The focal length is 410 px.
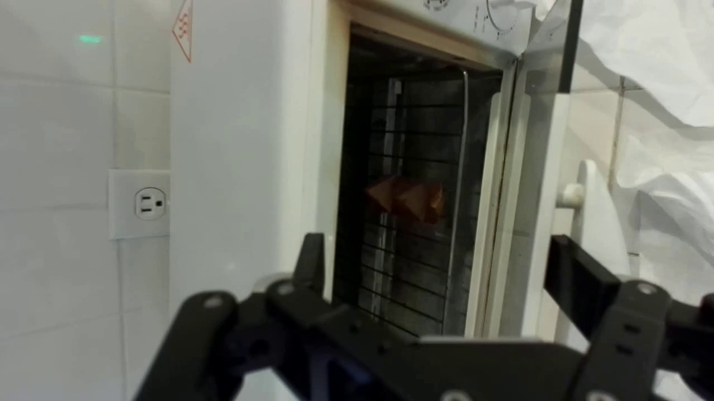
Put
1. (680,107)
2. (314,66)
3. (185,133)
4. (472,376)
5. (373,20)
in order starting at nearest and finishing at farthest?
1. (472,376)
2. (314,66)
3. (373,20)
4. (680,107)
5. (185,133)

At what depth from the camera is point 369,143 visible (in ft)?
1.26

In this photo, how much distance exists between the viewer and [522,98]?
0.31 meters

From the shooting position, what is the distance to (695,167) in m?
0.24

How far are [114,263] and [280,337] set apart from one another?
37.0 cm

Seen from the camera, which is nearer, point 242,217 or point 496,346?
point 496,346

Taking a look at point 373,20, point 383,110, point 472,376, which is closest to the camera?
point 472,376

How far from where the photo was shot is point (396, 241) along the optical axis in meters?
0.37

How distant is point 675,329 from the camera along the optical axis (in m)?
0.11

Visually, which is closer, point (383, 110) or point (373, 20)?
point (373, 20)

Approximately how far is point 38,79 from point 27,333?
0.750 ft

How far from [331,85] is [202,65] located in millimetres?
144

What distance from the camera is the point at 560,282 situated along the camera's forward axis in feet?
0.48

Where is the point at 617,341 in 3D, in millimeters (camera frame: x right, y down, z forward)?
(55, 30, 87)

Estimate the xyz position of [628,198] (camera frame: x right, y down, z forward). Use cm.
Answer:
(18.3, -0.2, 27.7)

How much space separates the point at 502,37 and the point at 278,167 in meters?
0.18

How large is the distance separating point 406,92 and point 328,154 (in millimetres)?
185

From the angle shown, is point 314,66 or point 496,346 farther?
point 314,66

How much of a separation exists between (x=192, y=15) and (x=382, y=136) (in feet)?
0.58

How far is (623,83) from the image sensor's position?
277 millimetres

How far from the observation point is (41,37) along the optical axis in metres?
0.36

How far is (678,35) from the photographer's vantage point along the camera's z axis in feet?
0.83

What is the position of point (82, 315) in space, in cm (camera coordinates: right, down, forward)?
(-26.6, 11.1, 39.7)
